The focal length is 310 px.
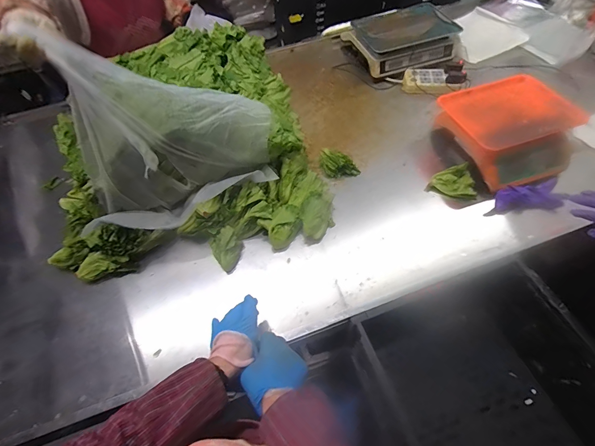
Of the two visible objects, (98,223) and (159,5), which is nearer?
(98,223)

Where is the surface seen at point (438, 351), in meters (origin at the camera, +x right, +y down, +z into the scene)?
(0.342, 0.312, 0.759)

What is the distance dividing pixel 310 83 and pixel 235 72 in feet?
1.316

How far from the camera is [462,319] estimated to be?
2.511ft

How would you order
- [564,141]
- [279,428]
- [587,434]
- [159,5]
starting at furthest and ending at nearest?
1. [159,5]
2. [564,141]
3. [587,434]
4. [279,428]

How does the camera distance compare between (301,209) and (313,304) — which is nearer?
(313,304)

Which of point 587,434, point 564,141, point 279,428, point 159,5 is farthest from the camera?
point 159,5

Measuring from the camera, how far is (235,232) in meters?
0.745

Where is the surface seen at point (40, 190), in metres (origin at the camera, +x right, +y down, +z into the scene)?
(-0.803, -0.102, 0.977)

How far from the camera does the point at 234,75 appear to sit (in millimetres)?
833

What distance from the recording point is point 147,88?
60.6cm

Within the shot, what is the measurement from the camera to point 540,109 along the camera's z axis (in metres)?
0.814

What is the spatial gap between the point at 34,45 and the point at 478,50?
134.8 centimetres

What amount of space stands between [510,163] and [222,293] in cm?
76.0

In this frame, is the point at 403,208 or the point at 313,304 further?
the point at 403,208

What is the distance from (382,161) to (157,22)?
0.983 metres

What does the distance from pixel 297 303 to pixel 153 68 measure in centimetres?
67.8

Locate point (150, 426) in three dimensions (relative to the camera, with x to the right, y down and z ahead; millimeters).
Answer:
(-176, 245, 376)

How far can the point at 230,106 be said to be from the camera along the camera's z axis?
65.0cm

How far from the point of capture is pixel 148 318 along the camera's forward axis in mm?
695

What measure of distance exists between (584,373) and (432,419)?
1.062ft

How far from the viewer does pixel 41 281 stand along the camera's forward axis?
800 mm

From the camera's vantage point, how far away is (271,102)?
2.731 feet
